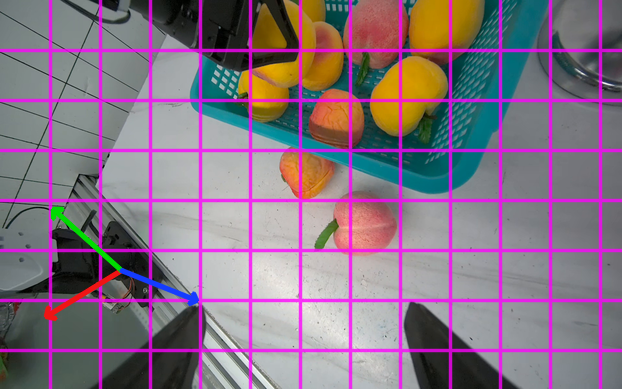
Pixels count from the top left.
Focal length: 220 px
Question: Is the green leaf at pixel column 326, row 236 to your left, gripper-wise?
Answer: no

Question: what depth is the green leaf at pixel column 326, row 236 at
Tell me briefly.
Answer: 250 millimeters.

